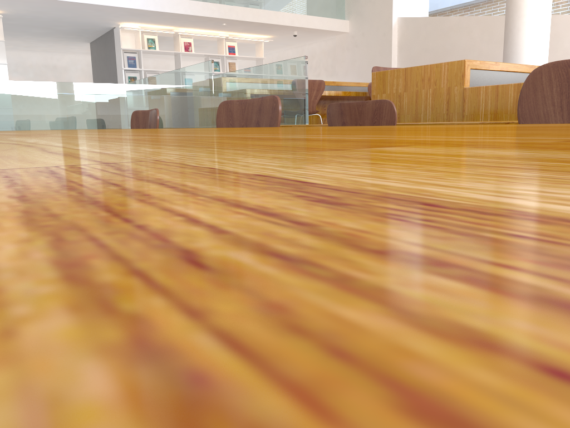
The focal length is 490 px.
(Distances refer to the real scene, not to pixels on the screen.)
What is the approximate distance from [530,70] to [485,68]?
0.46 metres

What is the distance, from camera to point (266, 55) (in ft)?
40.3

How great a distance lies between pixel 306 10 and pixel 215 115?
6604 millimetres

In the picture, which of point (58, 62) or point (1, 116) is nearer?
point (1, 116)

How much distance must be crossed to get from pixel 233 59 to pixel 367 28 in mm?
2671

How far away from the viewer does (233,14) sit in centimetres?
817

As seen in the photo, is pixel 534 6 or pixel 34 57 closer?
pixel 534 6

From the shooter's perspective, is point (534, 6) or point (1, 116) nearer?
point (1, 116)

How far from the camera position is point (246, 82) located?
14.6 ft

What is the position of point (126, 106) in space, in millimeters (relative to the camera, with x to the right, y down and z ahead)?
(-936, -637, 2917)

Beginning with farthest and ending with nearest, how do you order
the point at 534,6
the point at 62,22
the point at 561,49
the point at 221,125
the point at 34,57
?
the point at 34,57, the point at 62,22, the point at 561,49, the point at 534,6, the point at 221,125

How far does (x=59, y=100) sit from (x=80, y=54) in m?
10.2

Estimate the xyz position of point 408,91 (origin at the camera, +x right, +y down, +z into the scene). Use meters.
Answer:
(0.79, -0.78, 3.16)

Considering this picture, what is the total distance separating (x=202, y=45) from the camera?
10.8 m

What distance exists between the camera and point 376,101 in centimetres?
179

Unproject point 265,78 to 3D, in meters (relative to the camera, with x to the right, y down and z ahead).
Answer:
(-0.17, -1.15, 4.19)

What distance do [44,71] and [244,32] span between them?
530cm

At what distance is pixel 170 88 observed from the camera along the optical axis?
5976 millimetres

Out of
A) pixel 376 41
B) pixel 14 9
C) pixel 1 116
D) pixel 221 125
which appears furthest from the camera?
pixel 376 41

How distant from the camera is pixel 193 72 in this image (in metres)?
5.37

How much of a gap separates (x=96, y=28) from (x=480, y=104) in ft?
25.7

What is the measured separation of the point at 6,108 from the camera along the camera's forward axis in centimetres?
254

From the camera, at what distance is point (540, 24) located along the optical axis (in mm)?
4895
